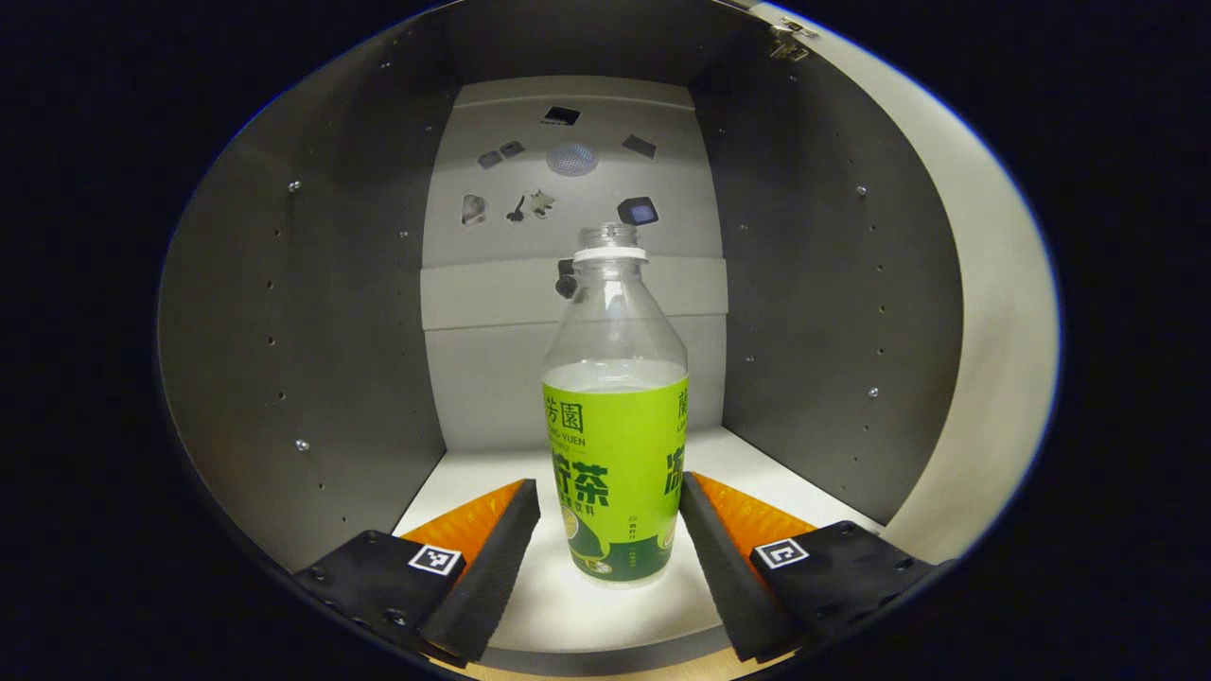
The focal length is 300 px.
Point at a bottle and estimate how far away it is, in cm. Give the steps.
Pixel: (616, 367)
Endpoints: (544, 405), (687, 405)
Apparent span = 687 − 544 = 143 px
Real span ≈ 5.5 cm
Depth = focal length × real span ÷ apparent span = 300 × 5.5 ÷ 143 = 11.5 cm
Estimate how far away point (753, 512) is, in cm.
9.3
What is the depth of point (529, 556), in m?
0.144
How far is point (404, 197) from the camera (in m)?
0.224
